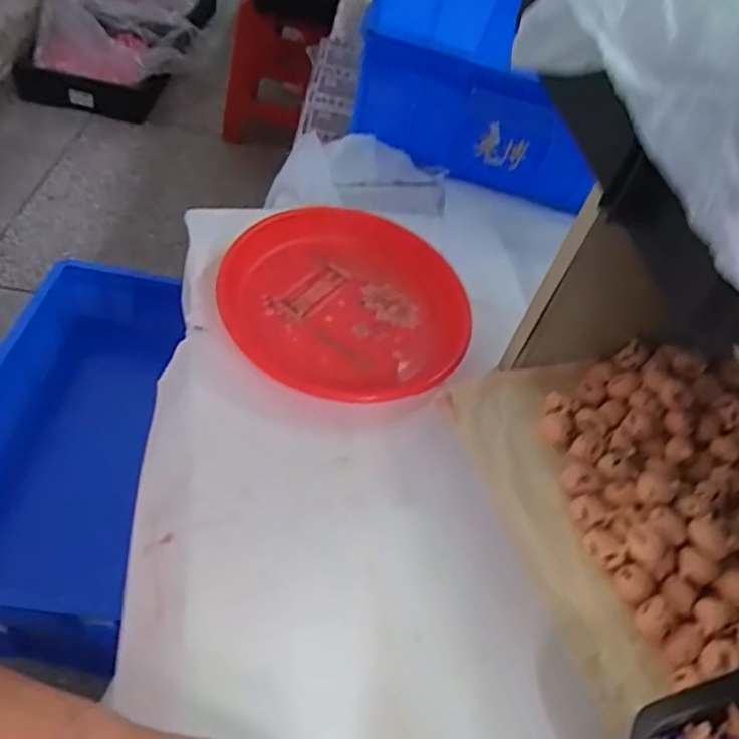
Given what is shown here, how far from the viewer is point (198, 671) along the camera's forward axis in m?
0.380

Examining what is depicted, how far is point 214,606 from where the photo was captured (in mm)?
404

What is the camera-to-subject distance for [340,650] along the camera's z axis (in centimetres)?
40.3

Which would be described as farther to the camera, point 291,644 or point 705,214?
point 291,644

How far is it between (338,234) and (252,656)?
394mm

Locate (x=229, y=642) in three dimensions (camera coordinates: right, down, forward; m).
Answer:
(-0.093, 0.182, 0.394)

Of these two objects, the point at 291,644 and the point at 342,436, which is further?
the point at 342,436

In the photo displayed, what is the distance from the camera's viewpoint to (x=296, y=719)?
0.373 meters

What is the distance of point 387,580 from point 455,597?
52mm

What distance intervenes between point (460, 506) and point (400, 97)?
0.494 m

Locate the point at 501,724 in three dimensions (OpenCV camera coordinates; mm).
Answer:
(86, 231, 386)

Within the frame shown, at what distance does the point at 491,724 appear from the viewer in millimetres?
385

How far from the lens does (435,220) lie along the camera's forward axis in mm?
728

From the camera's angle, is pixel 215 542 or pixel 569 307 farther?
pixel 569 307

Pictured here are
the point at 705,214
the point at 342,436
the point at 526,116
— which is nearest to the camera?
the point at 705,214

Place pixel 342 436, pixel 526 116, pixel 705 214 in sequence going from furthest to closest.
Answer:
pixel 526 116, pixel 342 436, pixel 705 214

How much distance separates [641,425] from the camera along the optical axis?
1.665ft

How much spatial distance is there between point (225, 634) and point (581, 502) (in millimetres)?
282

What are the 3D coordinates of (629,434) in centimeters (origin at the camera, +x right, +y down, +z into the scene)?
(22.6, 5.6, 51.5)

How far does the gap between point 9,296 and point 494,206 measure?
4.373 feet

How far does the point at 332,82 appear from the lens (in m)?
0.882

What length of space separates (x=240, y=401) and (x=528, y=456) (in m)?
0.246

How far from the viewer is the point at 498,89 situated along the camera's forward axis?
663mm
